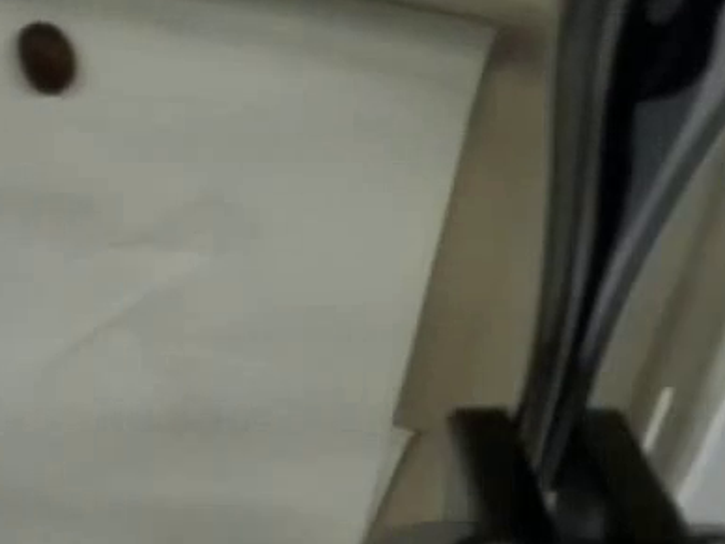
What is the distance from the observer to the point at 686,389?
0.722 feet

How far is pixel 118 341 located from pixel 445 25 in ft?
0.268

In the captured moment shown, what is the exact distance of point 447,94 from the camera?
231mm

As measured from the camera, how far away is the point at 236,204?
0.238 metres

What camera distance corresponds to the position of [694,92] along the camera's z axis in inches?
5.16

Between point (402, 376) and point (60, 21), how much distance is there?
0.298ft

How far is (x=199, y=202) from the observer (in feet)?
0.777

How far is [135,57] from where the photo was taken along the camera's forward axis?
0.730 feet

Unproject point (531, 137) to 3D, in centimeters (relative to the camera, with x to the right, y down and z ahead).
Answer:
(2.8, -2.3, 23.7)

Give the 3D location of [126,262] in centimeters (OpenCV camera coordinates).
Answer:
(-4.2, -0.2, 24.1)

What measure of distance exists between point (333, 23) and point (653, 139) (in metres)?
0.098

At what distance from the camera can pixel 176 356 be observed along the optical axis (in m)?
0.252

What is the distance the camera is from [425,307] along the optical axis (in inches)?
9.92

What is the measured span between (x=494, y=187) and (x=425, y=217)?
0.013 metres

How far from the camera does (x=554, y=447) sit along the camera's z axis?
15.8 cm

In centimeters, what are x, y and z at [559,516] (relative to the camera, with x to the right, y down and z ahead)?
(2.3, 2.8, 15.8)
